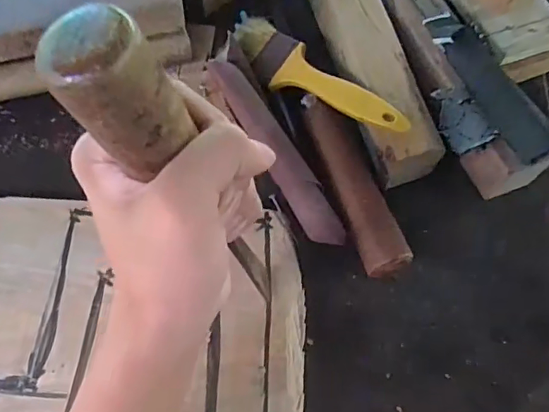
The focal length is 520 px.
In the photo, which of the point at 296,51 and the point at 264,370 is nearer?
the point at 264,370

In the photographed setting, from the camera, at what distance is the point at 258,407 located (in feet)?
1.032

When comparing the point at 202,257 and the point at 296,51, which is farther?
the point at 296,51

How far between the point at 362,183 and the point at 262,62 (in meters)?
0.132

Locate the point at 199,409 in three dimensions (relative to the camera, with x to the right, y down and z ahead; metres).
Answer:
(-0.044, 0.120, 0.308)

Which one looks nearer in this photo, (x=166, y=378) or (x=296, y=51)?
(x=166, y=378)

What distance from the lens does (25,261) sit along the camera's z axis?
13.78 inches

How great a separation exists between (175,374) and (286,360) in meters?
0.117

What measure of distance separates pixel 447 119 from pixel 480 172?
1.86 inches

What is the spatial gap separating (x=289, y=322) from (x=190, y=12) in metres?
0.286

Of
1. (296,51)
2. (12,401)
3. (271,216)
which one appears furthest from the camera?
(296,51)

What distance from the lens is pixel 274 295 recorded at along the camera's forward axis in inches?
13.58

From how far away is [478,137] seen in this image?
1.242 feet

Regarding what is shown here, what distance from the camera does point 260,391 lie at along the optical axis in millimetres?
319

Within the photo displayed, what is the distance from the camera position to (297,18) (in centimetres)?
47.0

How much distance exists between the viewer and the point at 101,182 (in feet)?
0.665

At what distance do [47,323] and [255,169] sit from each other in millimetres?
211

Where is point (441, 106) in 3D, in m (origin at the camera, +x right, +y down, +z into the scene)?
(0.124, -0.074, 0.389)

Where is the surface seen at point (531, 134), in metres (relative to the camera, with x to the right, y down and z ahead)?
(0.177, -0.050, 0.361)

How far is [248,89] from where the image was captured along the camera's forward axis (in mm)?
390

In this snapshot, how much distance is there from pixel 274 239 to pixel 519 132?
187mm

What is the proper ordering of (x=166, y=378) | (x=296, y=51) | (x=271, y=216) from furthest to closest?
(x=296, y=51) > (x=271, y=216) > (x=166, y=378)

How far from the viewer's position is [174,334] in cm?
20.9
